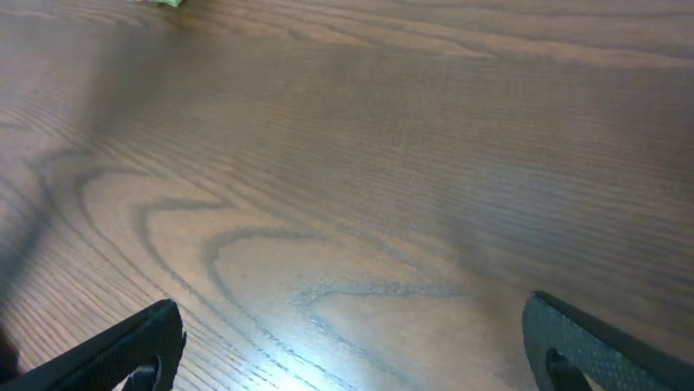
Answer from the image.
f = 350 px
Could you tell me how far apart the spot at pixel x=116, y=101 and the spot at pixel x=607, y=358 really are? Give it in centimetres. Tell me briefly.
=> Close to 49.6 centimeters.
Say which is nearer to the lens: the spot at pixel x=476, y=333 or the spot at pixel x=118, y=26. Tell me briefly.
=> Closer: the spot at pixel x=476, y=333
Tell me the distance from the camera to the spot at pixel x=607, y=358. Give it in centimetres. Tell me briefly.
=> Depth: 6.5 centimeters.
